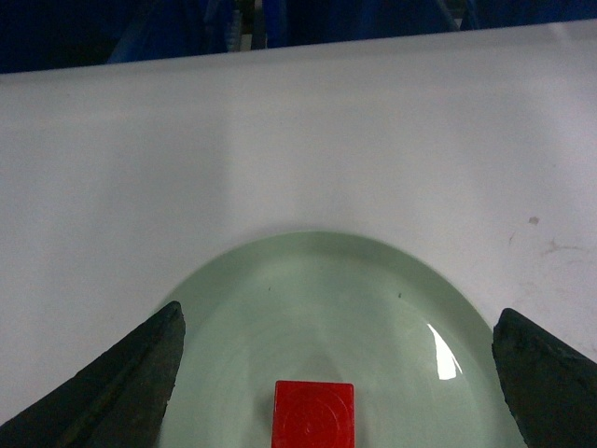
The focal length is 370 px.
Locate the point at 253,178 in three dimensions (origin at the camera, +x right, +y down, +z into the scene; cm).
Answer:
(-3.2, -3.5, 24.1)

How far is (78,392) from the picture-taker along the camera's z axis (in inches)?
2.69

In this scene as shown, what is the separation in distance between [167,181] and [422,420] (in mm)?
201

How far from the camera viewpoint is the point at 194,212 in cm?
23.2

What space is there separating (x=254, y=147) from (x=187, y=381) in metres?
0.151

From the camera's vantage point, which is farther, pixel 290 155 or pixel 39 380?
pixel 290 155

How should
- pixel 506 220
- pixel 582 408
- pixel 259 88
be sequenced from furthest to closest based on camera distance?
pixel 259 88 → pixel 506 220 → pixel 582 408

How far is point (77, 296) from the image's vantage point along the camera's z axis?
210 mm

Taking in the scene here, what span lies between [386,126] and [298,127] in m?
0.061

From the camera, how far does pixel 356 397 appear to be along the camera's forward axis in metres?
0.175

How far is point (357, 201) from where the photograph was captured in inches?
9.03

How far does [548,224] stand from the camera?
217mm

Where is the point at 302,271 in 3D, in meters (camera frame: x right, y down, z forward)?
(0.000, 0.021, 0.205)

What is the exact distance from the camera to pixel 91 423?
0.064 meters

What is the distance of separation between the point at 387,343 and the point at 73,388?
0.146 m

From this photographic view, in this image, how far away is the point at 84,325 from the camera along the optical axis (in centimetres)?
20.2

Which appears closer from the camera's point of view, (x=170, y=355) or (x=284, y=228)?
(x=170, y=355)

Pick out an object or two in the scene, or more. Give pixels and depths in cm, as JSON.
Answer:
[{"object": "pale green plate", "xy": [308, 271], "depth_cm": 20.5}, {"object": "red block", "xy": [313, 413], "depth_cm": 15.2}]
